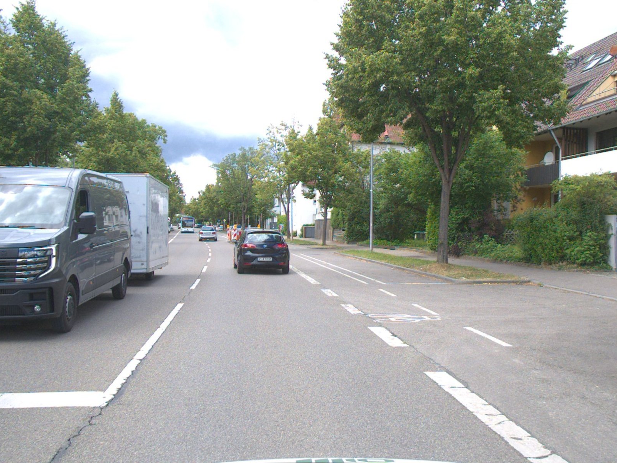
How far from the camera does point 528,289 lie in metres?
15.9

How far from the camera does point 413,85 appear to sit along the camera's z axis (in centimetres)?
1928

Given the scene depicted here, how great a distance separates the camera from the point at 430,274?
65.3 ft

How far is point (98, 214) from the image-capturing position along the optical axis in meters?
10.8

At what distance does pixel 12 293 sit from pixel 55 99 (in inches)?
1042

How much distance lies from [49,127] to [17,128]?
1806 millimetres

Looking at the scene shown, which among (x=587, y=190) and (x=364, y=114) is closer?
(x=587, y=190)

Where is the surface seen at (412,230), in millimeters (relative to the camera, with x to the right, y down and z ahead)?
(8865, -36, 53147)

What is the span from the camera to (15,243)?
8676 millimetres

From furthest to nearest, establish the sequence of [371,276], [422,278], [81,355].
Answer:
[371,276]
[422,278]
[81,355]

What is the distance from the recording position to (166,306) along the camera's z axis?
40.4ft

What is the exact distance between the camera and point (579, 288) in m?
15.6

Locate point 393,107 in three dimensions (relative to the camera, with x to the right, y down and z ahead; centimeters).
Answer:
(263, -365, 1919)

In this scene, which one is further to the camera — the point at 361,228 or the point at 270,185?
the point at 270,185

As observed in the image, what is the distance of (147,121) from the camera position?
7745 centimetres

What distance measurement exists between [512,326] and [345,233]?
43138mm

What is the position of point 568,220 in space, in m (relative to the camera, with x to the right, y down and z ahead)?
(8.67, -0.34, 20.70)

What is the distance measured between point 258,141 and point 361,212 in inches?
632

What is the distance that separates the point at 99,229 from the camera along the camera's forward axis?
9905 mm

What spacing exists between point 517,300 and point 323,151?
1208 inches

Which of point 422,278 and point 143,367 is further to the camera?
point 422,278

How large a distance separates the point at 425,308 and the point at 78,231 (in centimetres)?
652

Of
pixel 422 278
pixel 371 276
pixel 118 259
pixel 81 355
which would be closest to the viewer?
pixel 81 355
